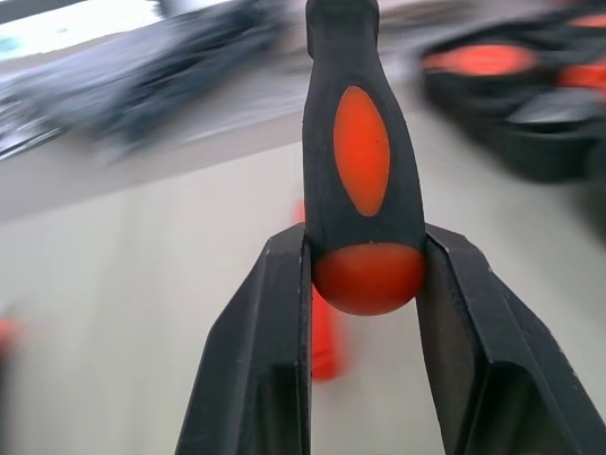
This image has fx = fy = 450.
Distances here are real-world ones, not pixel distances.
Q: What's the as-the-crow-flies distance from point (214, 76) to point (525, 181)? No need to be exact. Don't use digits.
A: twenty-seven centimetres
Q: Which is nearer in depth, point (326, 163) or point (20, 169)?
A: point (326, 163)
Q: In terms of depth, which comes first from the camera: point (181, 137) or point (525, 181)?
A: point (525, 181)
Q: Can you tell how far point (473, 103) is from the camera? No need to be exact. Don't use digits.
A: twenty-four centimetres
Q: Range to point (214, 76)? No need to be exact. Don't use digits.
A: thirty-nine centimetres
